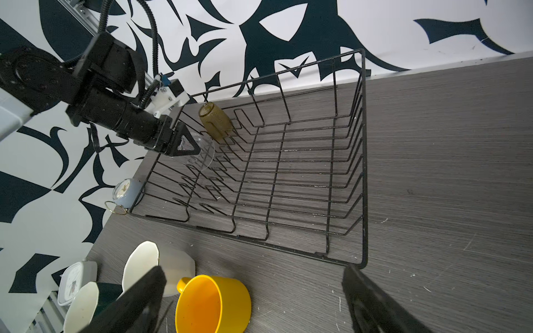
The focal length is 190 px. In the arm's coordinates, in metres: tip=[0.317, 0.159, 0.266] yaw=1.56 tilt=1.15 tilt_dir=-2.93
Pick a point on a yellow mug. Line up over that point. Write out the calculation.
Yellow mug: pixel (211, 305)
Spot straight below the gripper: (329, 297)
Offset right in the image ≈ -0.191 m
Offset up in the image ≈ -0.005 m
Image right, in the arm's axes = (cos(yaw), sin(yaw)) = (cos(1.56), sin(1.56)) = (0.011, 1.000)
Image up, in the arm's axes = (-sin(yaw), cos(yaw)) = (-1.000, 0.011)
Move = offset right × image right + offset up × image up = -0.191 × (0.011, 1.000) + (-0.005) × (-1.000, 0.011) = (0.003, -0.191) m
Target = tip + move = (0.317, 0.159) + (0.003, -0.191) = (0.320, -0.032) m
Distance to move = √(0.003² + (-0.191)²) = 0.191 m
Lined up before the move (within 0.02 m)? 0.191 ≥ 0.02, so no
